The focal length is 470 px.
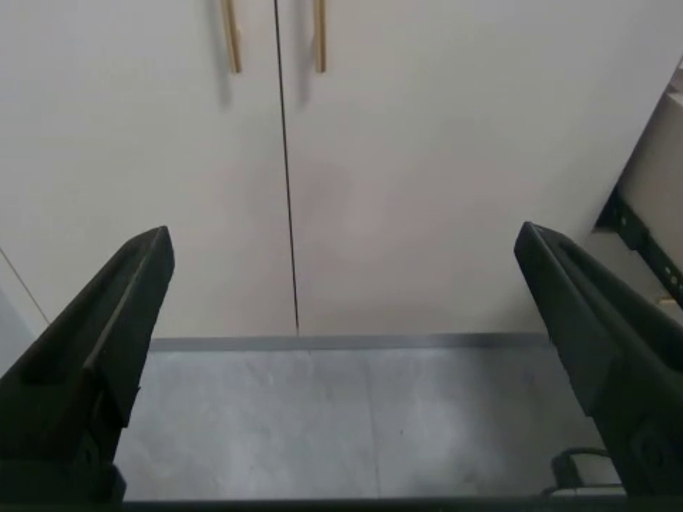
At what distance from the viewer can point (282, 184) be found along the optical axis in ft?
1.78

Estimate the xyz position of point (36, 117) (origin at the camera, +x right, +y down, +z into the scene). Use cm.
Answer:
(-31.5, -14.3, 45.5)

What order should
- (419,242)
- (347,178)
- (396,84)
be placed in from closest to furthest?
(396,84) < (347,178) < (419,242)

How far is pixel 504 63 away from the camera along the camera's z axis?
0.47 m

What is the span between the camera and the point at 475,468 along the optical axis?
0.71 m

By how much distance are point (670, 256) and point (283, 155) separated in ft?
1.44

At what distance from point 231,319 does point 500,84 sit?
1.597 feet

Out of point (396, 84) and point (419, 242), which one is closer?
point (396, 84)

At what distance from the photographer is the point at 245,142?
1.648 feet

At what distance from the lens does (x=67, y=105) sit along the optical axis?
17.78 inches

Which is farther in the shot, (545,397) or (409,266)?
(545,397)

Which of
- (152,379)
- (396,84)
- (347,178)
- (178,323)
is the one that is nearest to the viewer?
(396,84)

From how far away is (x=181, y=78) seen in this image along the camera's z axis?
0.45 meters

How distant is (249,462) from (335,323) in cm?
25.3

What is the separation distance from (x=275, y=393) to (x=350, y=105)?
0.51m

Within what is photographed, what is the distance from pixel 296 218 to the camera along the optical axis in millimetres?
581

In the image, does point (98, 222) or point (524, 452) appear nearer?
point (98, 222)

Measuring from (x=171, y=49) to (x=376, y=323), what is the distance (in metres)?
0.49

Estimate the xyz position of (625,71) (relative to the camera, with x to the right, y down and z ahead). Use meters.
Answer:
(0.287, -0.187, 0.485)

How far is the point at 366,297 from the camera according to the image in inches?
27.46

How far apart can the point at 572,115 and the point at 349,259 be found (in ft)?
1.02

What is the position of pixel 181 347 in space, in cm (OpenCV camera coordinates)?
(-29.5, 16.8, 82.7)

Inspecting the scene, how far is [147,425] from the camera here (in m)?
0.73
